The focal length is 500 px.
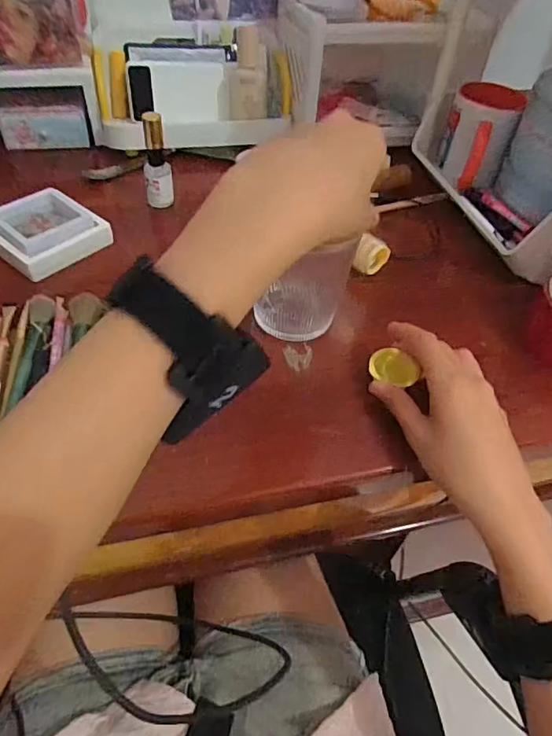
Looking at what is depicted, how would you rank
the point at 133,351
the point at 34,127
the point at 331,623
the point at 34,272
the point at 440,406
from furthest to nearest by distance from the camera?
the point at 34,127
the point at 331,623
the point at 34,272
the point at 440,406
the point at 133,351

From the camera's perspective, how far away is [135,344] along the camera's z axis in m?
0.20

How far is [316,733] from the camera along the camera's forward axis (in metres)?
0.39

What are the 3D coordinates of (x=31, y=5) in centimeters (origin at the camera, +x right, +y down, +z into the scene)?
(-25.4, -37.7, 52.3)

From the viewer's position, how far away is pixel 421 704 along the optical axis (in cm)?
55.6

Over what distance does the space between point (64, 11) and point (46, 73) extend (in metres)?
0.07

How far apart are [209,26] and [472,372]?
1.818 ft

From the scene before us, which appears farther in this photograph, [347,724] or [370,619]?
[370,619]

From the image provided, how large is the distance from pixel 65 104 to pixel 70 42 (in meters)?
0.06

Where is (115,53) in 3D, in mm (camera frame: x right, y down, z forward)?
(-194, -381, 607)

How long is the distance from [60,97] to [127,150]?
3.53 inches

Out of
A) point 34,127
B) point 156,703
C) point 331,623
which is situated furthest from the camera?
point 34,127

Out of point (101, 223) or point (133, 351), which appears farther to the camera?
point (101, 223)

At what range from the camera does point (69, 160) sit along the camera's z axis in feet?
2.01

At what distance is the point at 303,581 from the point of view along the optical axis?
511 millimetres

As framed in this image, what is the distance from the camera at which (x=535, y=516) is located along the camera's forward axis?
0.995ft

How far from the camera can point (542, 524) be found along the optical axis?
0.990 feet

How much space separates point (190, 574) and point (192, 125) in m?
0.52

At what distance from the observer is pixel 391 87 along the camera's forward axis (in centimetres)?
72.7

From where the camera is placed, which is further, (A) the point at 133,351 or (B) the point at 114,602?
(B) the point at 114,602

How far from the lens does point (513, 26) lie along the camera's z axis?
74.5cm

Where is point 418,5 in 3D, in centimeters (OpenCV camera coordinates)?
(18.1, -46.0, 63.8)
